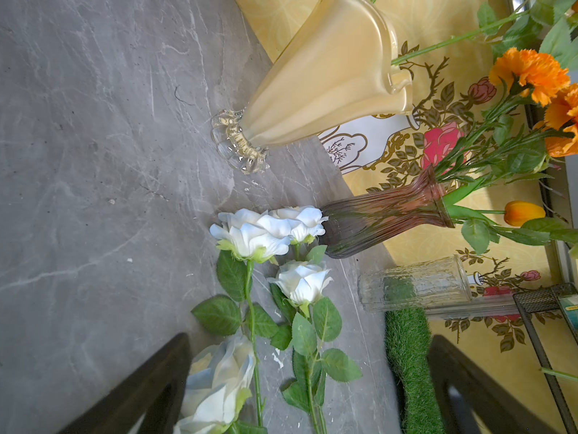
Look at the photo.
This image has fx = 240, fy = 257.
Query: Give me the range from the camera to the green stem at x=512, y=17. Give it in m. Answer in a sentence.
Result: Its depth is about 0.295 m.
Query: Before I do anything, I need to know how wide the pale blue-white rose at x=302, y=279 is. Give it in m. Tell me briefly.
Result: Close to 0.061 m.
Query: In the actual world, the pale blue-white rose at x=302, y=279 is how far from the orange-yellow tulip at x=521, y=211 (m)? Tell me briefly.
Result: approx 0.317 m
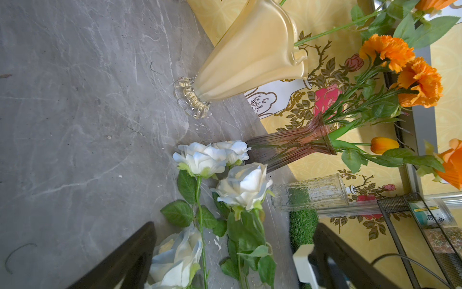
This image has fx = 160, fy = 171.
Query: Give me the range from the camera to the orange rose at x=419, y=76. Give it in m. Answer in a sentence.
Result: Its depth is about 0.252 m.
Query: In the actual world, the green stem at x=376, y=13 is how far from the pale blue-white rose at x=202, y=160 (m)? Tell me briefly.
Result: approx 0.398 m
